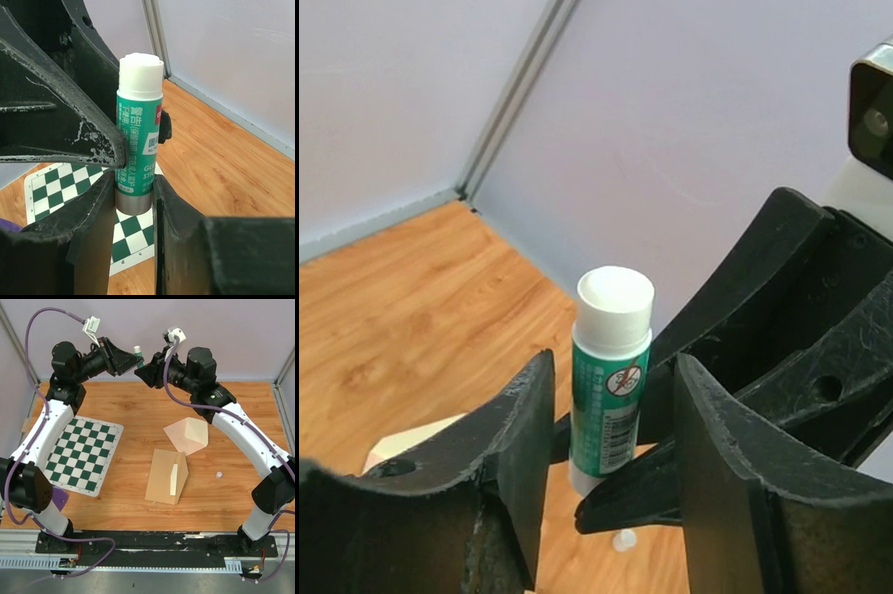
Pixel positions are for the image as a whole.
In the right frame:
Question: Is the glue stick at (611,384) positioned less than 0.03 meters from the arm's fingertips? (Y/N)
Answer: Y

